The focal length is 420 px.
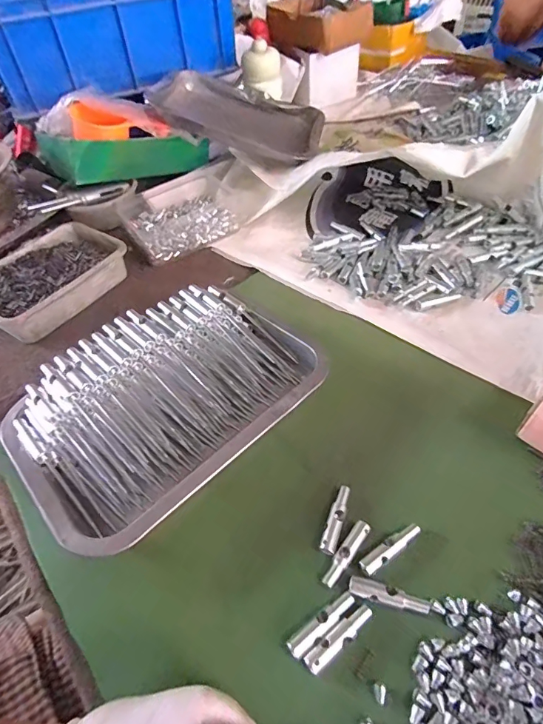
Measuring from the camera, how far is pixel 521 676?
247 millimetres

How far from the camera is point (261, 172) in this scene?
0.622 metres

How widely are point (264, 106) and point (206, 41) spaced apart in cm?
16.0

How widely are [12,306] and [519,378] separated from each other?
0.541 m

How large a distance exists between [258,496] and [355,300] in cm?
24.1

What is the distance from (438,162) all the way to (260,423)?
36.6cm

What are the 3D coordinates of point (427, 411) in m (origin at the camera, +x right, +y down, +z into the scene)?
(0.143, 0.045, 0.385)

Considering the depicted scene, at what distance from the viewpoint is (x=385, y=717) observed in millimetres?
241

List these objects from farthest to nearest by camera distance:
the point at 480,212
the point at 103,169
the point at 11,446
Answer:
the point at 103,169 > the point at 480,212 > the point at 11,446

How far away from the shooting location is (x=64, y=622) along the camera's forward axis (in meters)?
0.291

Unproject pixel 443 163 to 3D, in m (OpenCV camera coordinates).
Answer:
(0.195, -0.224, 0.477)

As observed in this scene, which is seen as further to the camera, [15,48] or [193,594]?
[15,48]

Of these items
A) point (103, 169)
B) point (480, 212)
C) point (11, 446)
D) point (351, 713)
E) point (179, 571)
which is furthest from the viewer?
point (103, 169)

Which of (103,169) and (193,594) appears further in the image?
(103,169)

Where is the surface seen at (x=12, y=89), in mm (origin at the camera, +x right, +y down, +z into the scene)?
(-388, -409, 632)

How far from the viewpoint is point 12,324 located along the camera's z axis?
44.9cm

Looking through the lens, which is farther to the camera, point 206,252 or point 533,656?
point 206,252

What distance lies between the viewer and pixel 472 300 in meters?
0.465

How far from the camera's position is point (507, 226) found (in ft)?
1.718

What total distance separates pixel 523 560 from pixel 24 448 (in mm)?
377

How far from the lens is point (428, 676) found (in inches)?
9.91

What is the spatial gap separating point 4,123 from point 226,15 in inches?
16.33

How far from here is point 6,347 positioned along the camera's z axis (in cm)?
47.6
